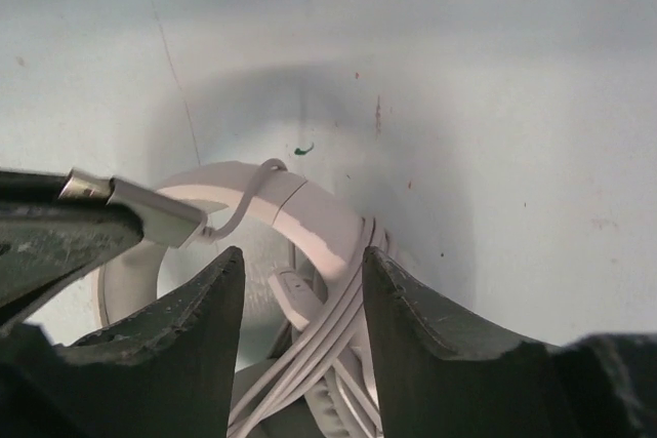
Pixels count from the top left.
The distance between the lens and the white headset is 17.9 cm.
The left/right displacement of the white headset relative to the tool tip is 0.9 cm right.
